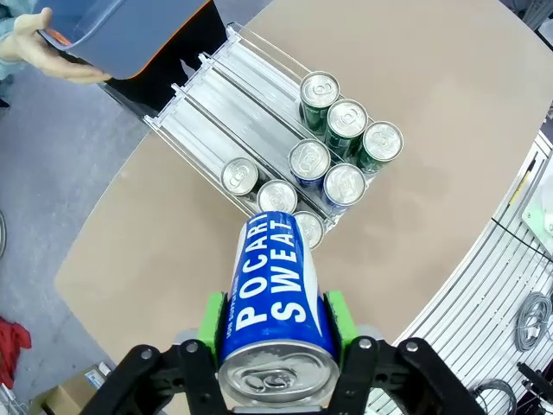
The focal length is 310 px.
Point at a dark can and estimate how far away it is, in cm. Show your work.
Position in the image: (348, 117)
Opposite edges: (328, 118), (361, 136)
Size in the image = √((361 − 328)² + (136 − 118)²) = 38 px
Actual size ≈ 4.7 cm
Distance = focal length × actual size / size in the image = 310 × 4.7 / 38 = 38.3 cm
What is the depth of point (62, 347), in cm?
150.2
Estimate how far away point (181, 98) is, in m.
0.546
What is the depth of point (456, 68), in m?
0.489
